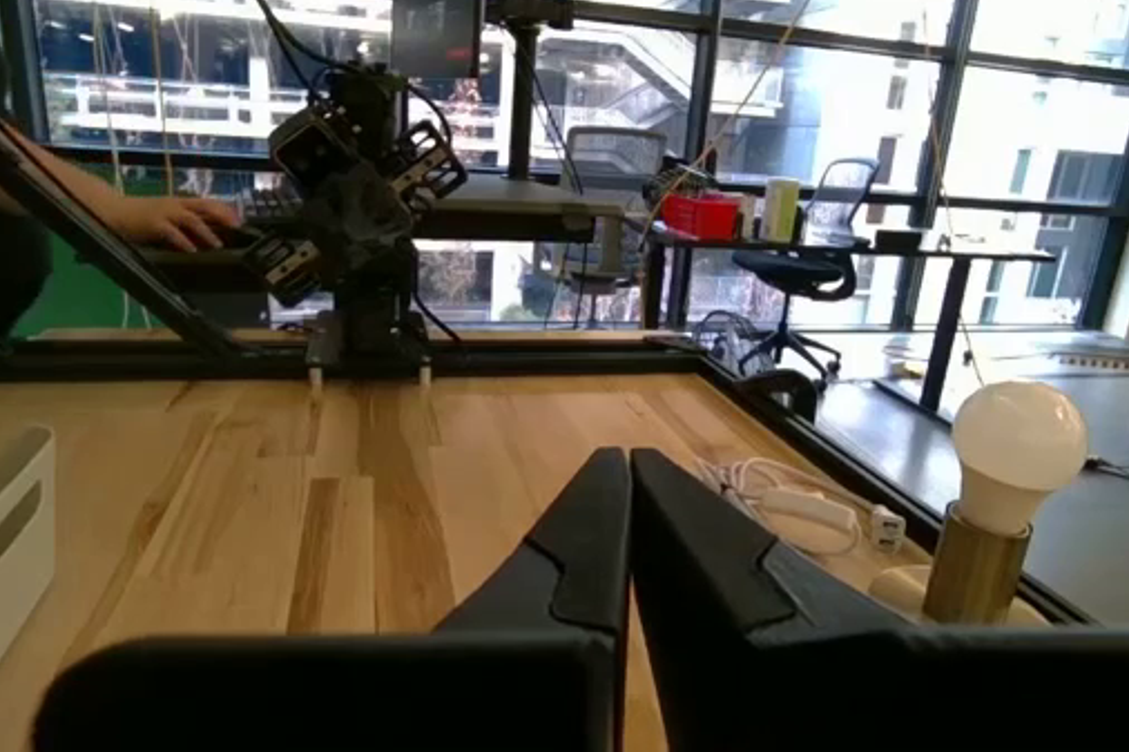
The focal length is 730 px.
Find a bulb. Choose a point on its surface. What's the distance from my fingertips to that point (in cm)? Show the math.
Where the fingertips would meet: at (637, 475), depth ≈ 10.9 cm
Bulb: at (1023, 440), depth ≈ 33.9 cm
Forward = object depth − fingertip depth = 33.9 − 10.9 = 23.0 cm
Right of the fingertips ≈ 20.5 cm
Down from the fingertips ≈ 2.3 cm
Total distance = √(forward² + right² + down²) = √(23.0² + 20.5² + 2.3²) = 30.9 cm
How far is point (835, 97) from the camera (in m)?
4.21
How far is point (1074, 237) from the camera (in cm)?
485.5
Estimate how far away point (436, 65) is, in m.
1.17
